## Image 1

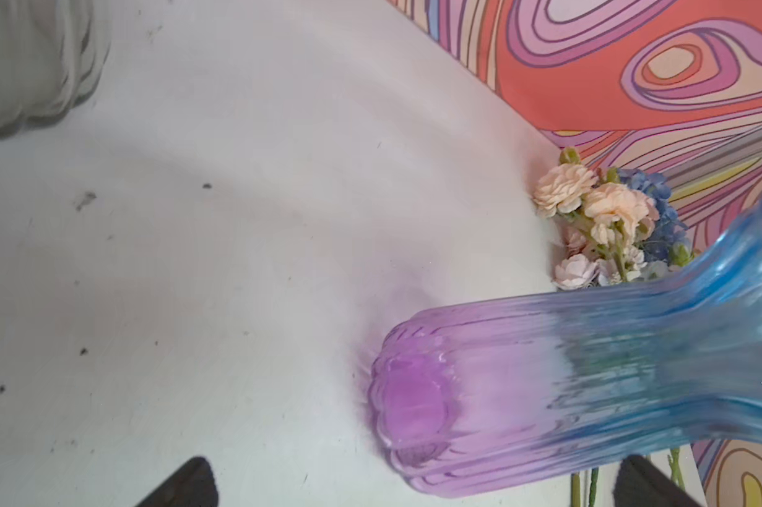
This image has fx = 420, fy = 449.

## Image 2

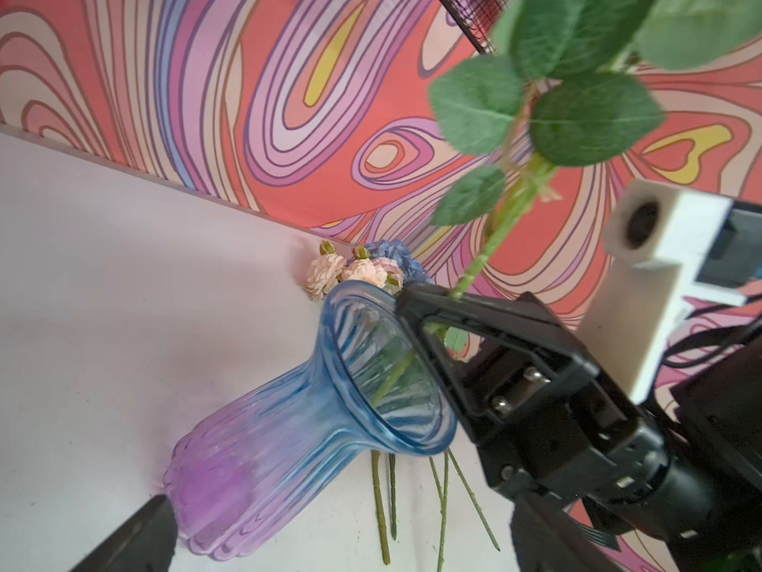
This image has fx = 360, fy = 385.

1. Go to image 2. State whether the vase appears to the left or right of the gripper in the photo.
Left
